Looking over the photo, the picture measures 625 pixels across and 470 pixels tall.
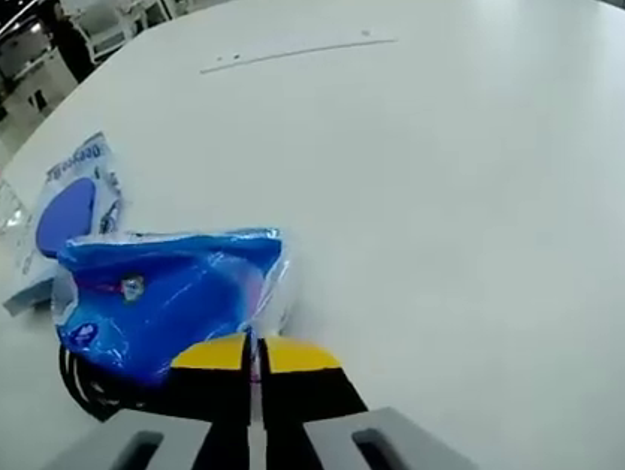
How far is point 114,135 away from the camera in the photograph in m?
0.33

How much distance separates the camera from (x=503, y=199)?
7.22 inches

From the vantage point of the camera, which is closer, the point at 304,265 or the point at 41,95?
the point at 304,265

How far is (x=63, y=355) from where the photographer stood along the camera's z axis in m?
0.14

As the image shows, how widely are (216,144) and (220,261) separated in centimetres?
17.7

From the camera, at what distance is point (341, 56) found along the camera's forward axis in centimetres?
34.6

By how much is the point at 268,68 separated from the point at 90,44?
2882 millimetres

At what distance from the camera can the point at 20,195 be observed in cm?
30.5

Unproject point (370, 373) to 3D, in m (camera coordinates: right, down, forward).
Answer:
(0.029, 0.066, 0.140)

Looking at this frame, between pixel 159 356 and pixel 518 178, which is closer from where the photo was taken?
pixel 159 356

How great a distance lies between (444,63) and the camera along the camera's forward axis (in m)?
0.30

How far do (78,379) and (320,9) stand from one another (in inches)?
26.14

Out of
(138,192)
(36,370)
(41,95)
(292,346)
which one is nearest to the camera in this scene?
(292,346)

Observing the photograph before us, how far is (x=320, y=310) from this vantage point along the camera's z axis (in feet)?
0.54

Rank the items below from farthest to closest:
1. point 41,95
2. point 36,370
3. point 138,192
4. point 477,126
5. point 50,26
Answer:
point 41,95
point 50,26
point 138,192
point 477,126
point 36,370

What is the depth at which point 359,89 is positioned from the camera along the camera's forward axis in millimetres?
289

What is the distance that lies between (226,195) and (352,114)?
13.0 cm

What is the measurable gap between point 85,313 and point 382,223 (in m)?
0.18

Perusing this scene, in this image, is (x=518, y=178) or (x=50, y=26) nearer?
(x=518, y=178)

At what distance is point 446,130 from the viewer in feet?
0.76

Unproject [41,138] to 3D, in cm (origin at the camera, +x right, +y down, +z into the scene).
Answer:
(-51.2, -17.5, 42.1)

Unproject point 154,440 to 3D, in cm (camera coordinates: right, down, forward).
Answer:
(-3.2, 4.8, 5.4)

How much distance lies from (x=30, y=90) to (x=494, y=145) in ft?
18.83
